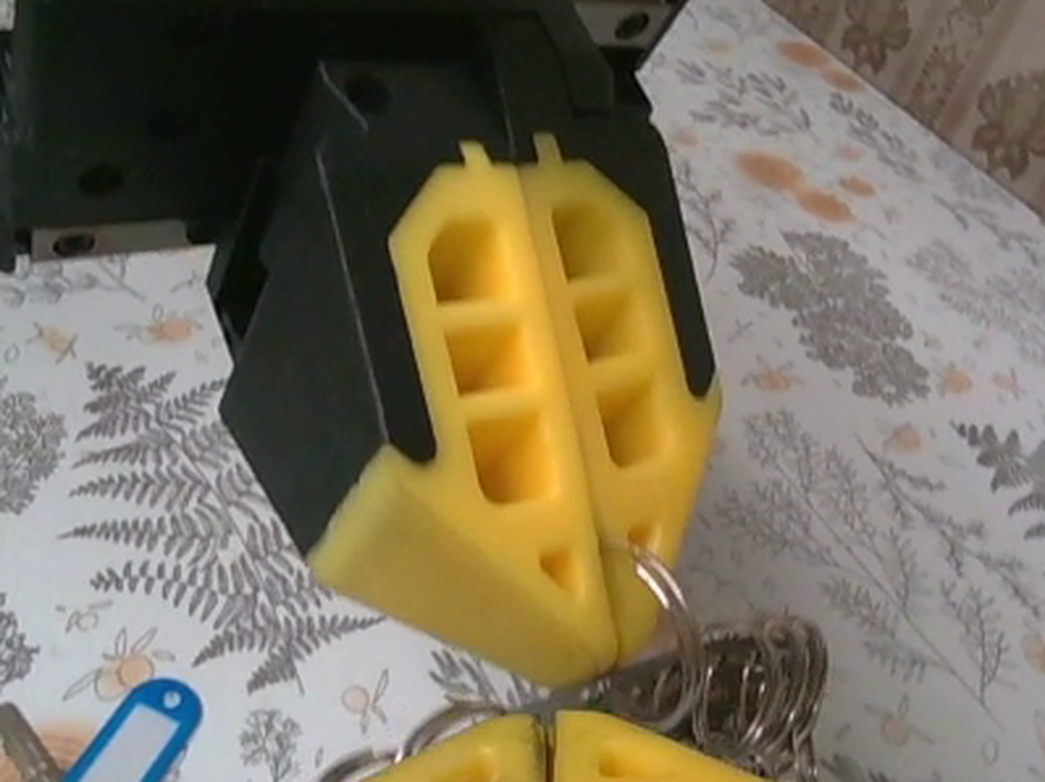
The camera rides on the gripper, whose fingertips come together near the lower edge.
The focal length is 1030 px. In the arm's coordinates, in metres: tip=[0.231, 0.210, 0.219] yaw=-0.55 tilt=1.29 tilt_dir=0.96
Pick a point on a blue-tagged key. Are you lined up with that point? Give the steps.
Blue-tagged key: pixel (143, 738)
Spot straight below the gripper: below the image
Error right in the image ≈ -0.074 m
Error up in the image ≈ 0.105 m
Image right, in the arm's axes = (cos(yaw), sin(yaw)) = (cos(-0.55), sin(-0.55)) = (0.853, -0.523)
Image up, in the arm's axes = (-sin(yaw), cos(yaw)) = (0.523, 0.853)
Move = error right · image right + error up · image up = -0.074 · (0.853, -0.523) + 0.105 · (0.523, 0.853) = (-0.008, 0.128) m
Target = tip + move = (0.231, 0.210) + (-0.008, 0.128) = (0.223, 0.338) m
Length of the move = √((-0.008)² + 0.128²) = 0.128 m
Lined up (within 0.02 m)? 0.128 ≥ 0.02, so no
